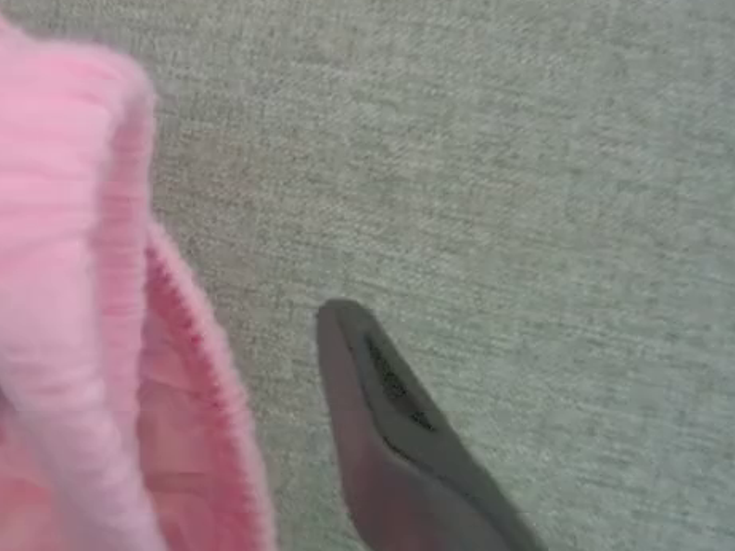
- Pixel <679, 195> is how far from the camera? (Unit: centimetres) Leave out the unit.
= 13.5
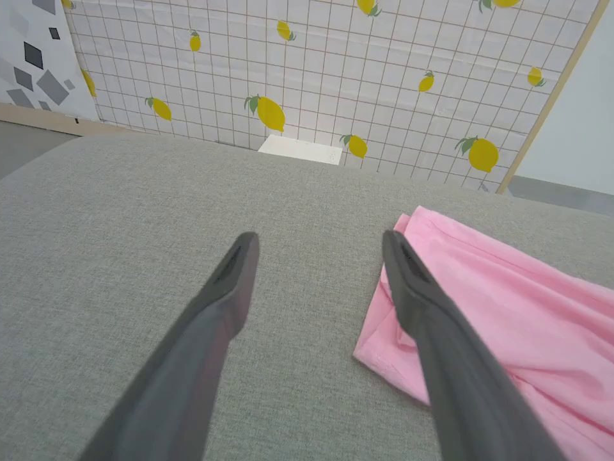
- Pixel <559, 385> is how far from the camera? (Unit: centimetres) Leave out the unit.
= 19.1
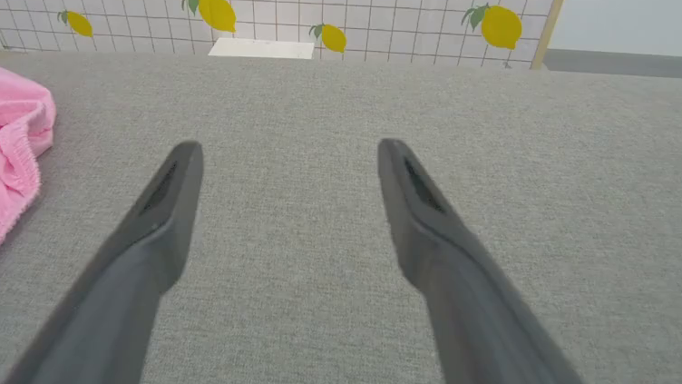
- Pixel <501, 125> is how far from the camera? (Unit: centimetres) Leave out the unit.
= 35.4
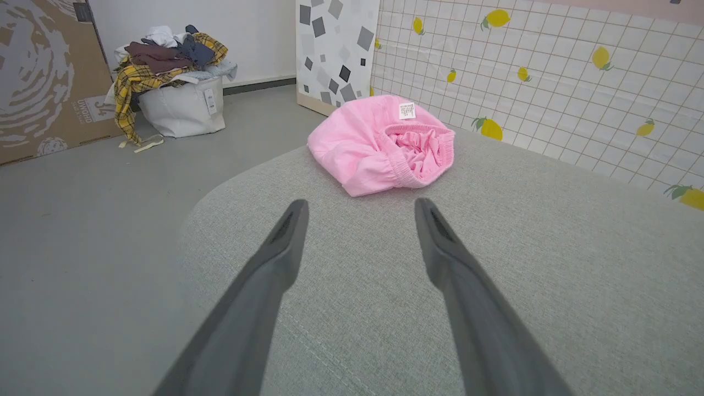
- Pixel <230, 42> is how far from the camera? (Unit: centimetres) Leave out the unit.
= 146.9
